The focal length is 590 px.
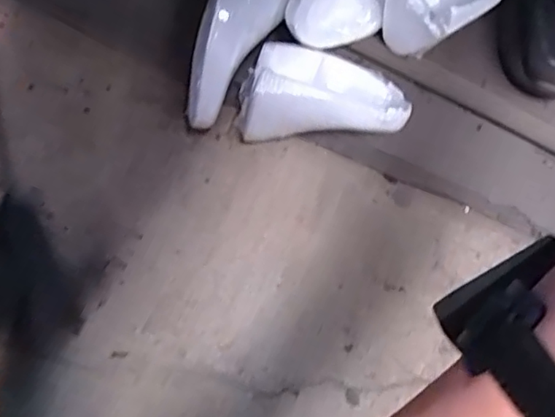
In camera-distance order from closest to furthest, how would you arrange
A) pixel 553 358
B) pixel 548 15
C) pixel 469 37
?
1. pixel 553 358
2. pixel 548 15
3. pixel 469 37

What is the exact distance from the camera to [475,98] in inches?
22.10

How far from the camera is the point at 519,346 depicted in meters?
0.204

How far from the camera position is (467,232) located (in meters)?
0.536

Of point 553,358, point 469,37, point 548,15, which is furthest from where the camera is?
point 469,37

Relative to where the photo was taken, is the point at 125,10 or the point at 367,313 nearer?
the point at 367,313

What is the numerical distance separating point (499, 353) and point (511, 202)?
0.362 metres

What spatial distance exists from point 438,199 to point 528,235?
3.50 inches

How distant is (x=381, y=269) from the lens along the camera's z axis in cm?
53.6

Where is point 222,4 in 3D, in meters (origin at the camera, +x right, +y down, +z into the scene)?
(-0.046, -0.173, 0.498)

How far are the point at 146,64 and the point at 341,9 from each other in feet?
0.666

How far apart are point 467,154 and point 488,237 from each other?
8.3 cm

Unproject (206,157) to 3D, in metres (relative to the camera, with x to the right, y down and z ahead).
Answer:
(-0.067, -0.050, 0.570)

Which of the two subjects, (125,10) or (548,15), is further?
(125,10)

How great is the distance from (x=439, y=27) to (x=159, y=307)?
357mm

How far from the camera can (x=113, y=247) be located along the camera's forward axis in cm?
55.8

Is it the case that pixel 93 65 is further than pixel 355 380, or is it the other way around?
pixel 93 65

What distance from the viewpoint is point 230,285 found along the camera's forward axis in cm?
54.7

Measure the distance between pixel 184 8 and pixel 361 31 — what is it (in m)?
0.186

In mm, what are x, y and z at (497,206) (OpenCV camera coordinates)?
(209, -2, 538)

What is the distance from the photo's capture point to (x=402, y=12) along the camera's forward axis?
0.518 meters

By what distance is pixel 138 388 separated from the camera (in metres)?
0.538

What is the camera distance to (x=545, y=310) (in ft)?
0.675
